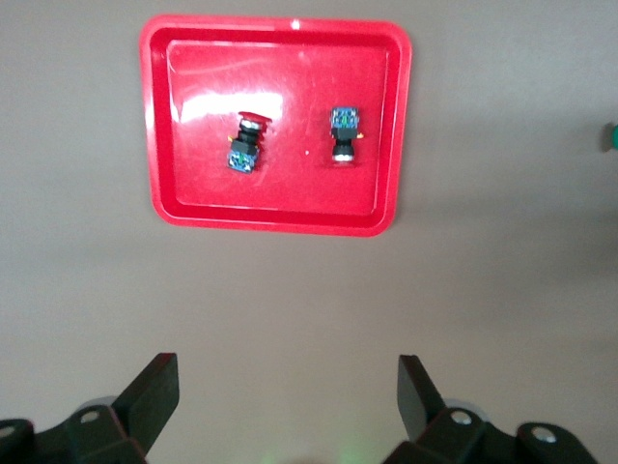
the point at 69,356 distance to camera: 0.635 m.
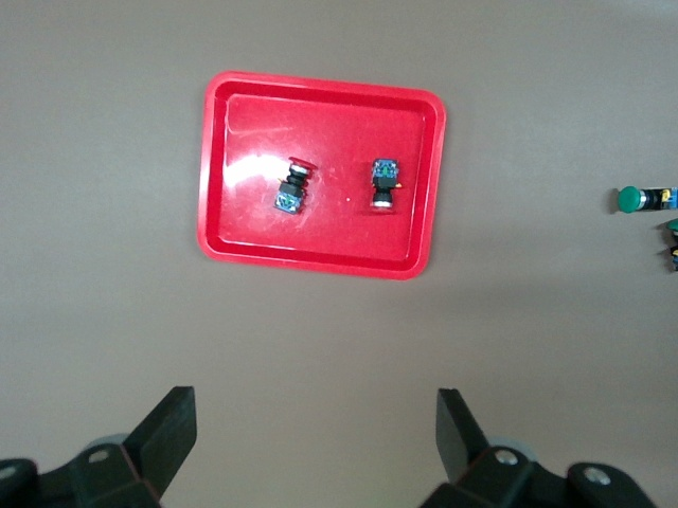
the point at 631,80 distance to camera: 0.581 m.
